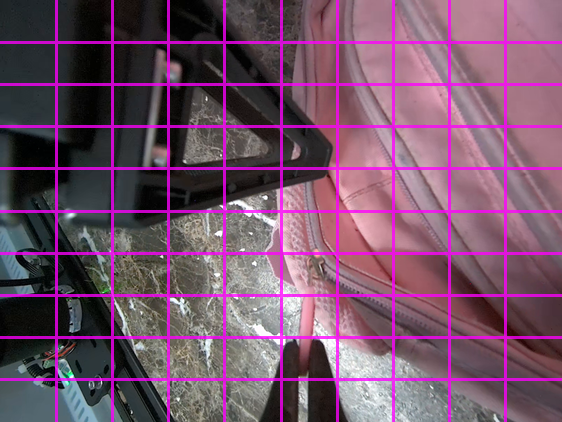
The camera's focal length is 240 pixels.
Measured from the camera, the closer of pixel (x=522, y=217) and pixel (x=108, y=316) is pixel (x=522, y=217).
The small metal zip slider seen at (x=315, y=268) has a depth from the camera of 11 centimetres.
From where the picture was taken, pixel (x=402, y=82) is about 11 centimetres away.
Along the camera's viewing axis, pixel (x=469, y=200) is 10 centimetres out.
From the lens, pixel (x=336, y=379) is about 17 centimetres away.
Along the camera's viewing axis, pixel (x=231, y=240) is 22 centimetres out.
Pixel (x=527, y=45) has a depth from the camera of 9 centimetres.
